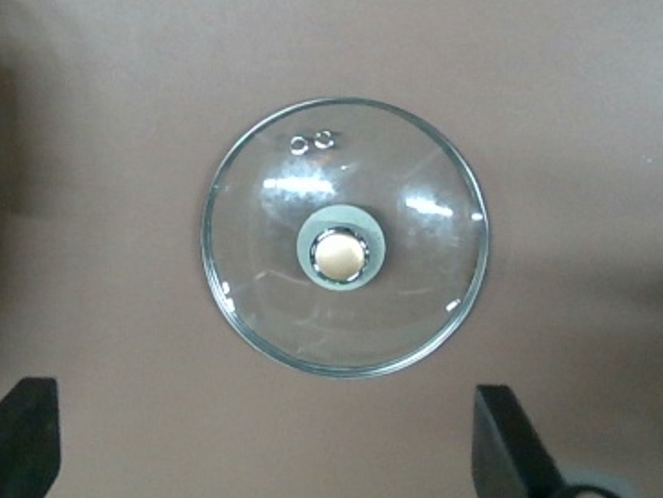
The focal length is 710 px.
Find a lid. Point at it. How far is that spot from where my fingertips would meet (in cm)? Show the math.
Where the fingertips would meet: pixel (267, 422), depth ~ 16.4 cm
Lid: pixel (270, 258), depth ~ 60.4 cm
Ahead = object depth - fingertip depth = 60.4 - 16.4 = 44.0 cm
Right of the fingertips ~ -2.5 cm
Down from the fingertips ~ 2.5 cm
Distance = sqrt(ahead**2 + right**2 + down**2) = sqrt(44.0**2 + (-2.5)**2 + 2.5**2) = 44.1 cm
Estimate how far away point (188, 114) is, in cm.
59.5
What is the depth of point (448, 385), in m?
0.609
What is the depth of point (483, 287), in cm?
59.7
